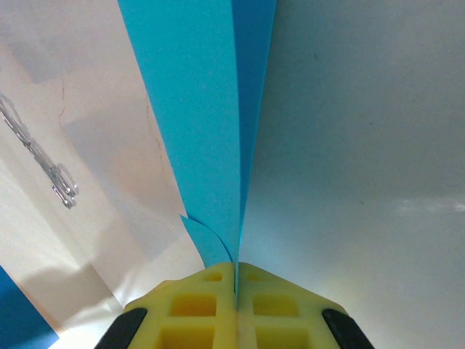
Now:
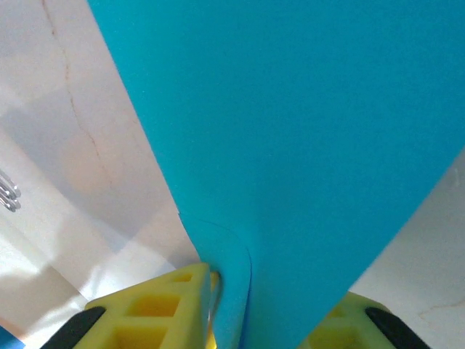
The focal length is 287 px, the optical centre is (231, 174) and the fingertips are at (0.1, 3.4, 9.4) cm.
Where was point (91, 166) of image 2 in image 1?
[151, 169]
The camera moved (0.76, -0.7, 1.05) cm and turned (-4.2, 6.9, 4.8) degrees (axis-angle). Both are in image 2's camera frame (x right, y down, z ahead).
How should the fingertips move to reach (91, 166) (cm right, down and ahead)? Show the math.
Match in image 1: (151, 169)
Lens distortion: small
Corrected for the turn = (151, 169) rotated by (4.2, -6.9, -4.8) degrees = (111, 156)
Shift in x = 111 - 91 = 20 px
Pixels from centre = 111 - 231 = -120 px
Depth = (focal length * move right - pixels from centre * move ahead) / shift = (287 * 0.76 - (-120) * 1.05) / 20 = (218.12 - (-126)) / 20 = 344.12 / 20 = 17.2 cm
Right of the camera = (x - centre x) * depth / focal length = (91 - 231) * 17.2 / 287 = -8.4 cm
Down from the camera = (y - centre y) * depth / focal length = (166 - 174) * 17.2 / 287 = -0.5 cm
Offset = (right, down, depth) - fingertips = (-8.4, -0.5, 17.2) - (0.1, 3.4, 9.4) = (-8.5, -3.9, 7.8) cm
Would closing now pinch that exact spot? no
